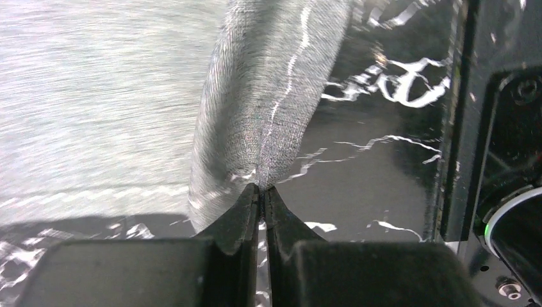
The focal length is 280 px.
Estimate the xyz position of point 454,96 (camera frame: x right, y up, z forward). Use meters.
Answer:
(0.105, 0.033, 0.160)

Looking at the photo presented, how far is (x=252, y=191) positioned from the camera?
13.0 cm

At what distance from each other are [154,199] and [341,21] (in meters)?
0.18

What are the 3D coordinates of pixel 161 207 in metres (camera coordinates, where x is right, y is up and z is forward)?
(-0.087, -0.043, 0.218)

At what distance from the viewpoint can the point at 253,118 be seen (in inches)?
5.82

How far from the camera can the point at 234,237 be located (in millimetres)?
79

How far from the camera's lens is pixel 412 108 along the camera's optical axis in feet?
0.54

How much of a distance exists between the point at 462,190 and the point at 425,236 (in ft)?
0.14

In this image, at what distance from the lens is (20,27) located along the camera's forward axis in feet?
0.53

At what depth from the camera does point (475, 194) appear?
187mm

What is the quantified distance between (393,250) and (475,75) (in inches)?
6.54

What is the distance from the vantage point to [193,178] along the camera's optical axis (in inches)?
6.92

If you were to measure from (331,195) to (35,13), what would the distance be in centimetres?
21.4

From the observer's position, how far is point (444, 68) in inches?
6.00

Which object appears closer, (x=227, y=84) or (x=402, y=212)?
(x=227, y=84)

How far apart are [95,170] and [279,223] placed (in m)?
0.18

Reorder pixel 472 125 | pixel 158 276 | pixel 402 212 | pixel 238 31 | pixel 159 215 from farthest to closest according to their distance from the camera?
pixel 159 215, pixel 402 212, pixel 472 125, pixel 238 31, pixel 158 276

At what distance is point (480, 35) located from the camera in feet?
0.48

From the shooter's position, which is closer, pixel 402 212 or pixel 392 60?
pixel 392 60

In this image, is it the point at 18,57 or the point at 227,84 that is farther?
the point at 18,57

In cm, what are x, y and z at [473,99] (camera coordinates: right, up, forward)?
(11.7, 3.1, 16.1)

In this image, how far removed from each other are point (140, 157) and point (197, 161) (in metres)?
0.06

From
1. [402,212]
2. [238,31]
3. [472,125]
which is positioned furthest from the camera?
[402,212]
